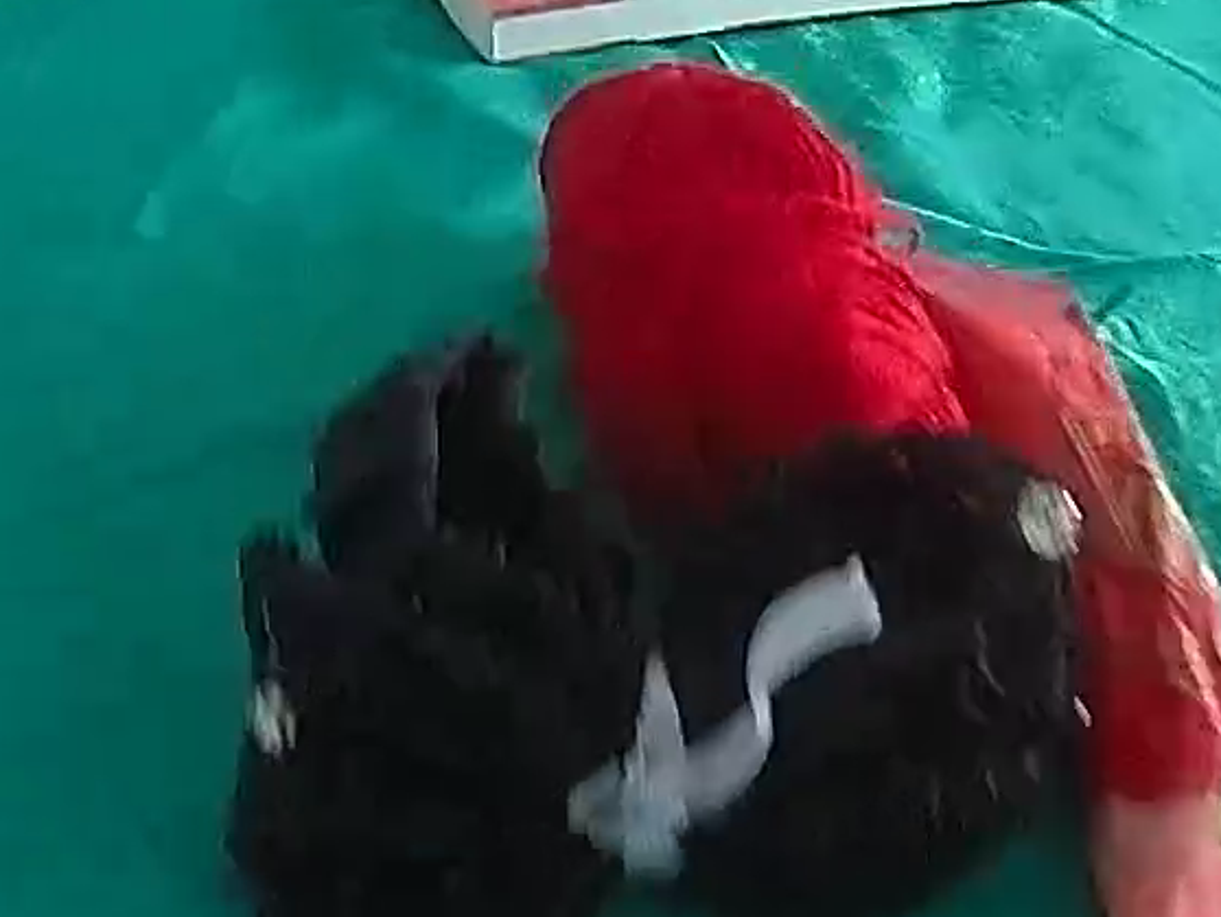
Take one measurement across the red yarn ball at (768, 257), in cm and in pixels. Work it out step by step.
Real size ≈ 5.3 cm
Endpoints: (563, 322), (889, 220)
Size in pixels = √((889 − 563)² + (322 − 220)²) = 342 px
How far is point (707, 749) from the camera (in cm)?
14.6
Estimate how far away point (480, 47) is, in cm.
33.1
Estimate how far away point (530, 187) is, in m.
0.291
